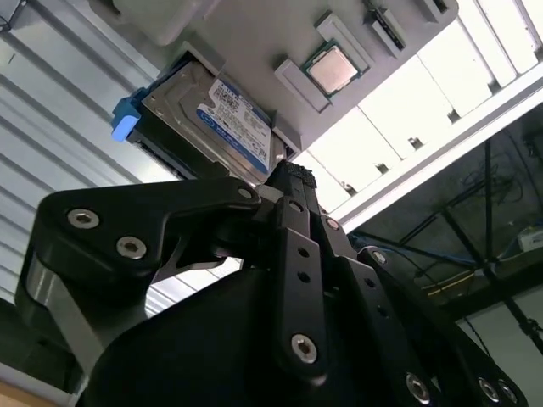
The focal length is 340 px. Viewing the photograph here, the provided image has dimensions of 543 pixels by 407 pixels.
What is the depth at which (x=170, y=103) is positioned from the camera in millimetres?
177

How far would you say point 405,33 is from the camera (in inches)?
10.62

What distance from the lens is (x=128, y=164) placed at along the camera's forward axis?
1.150 ft

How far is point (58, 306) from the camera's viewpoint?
0.070m

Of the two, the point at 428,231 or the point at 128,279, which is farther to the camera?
the point at 428,231

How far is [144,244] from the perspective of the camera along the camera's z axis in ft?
0.243

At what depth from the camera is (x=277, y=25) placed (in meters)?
0.269

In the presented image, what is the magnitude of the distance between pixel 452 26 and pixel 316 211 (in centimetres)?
24.5

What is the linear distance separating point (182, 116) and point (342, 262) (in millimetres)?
120

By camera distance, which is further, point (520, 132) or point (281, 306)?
point (520, 132)

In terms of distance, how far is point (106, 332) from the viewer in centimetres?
6.4

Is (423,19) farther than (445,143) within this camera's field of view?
No

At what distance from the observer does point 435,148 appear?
33.3 centimetres

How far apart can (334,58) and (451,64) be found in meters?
0.108

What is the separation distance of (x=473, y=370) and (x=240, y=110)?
0.721 ft

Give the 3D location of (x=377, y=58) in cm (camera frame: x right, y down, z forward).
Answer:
(9.0, -12.0, 28.0)

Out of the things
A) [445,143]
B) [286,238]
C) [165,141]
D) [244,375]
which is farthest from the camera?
[445,143]

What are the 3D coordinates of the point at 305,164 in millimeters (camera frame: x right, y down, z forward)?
(37, -39, 347)

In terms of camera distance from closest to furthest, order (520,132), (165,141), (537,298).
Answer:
(165,141) → (520,132) → (537,298)

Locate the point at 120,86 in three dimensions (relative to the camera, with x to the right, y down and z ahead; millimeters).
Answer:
(-137, -106, 307)

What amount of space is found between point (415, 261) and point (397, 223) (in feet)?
0.702

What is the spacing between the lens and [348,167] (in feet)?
1.141

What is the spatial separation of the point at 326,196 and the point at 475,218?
4.021ft
